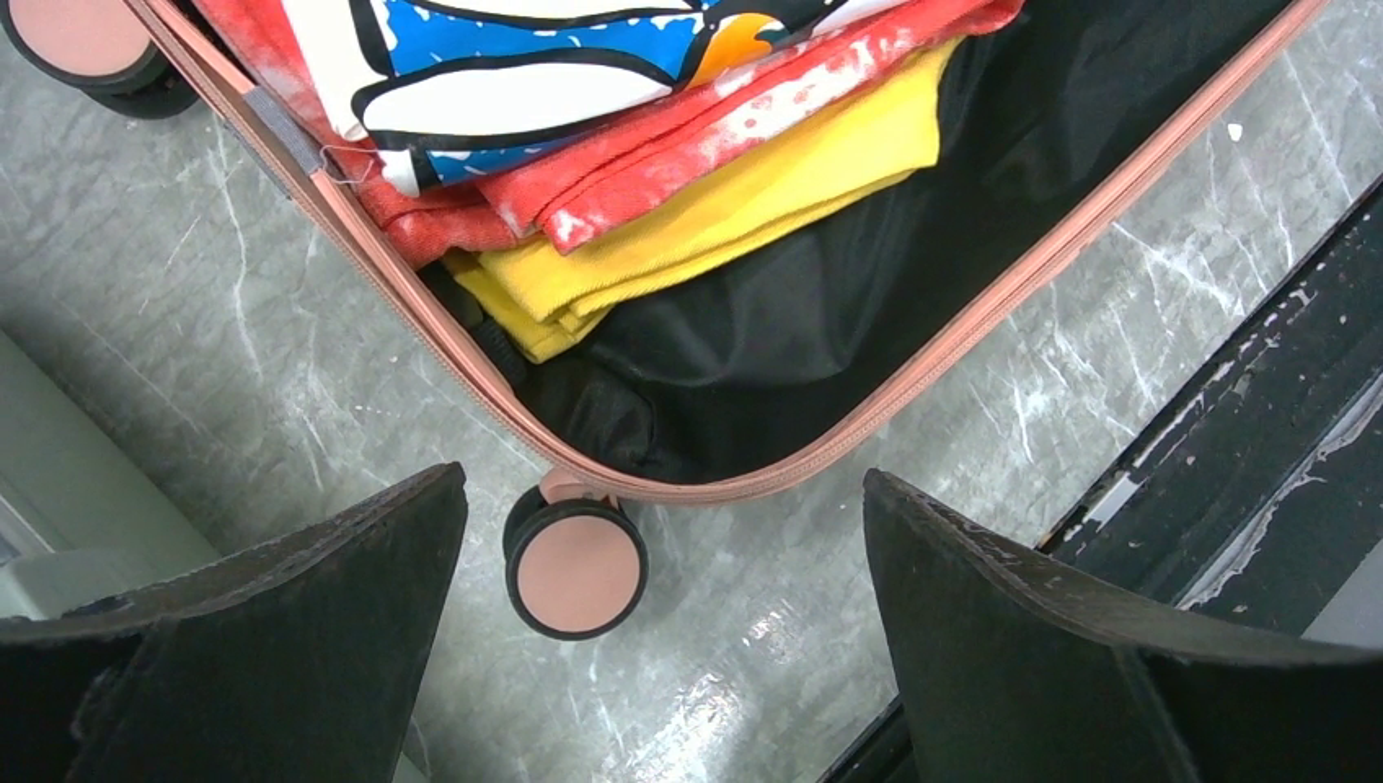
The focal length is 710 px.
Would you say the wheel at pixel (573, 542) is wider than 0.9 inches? Yep
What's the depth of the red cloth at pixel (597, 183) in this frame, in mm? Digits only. 234
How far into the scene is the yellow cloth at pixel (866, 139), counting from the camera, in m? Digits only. 0.287
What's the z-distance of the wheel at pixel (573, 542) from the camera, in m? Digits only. 0.267
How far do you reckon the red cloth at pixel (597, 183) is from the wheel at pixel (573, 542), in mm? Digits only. 131
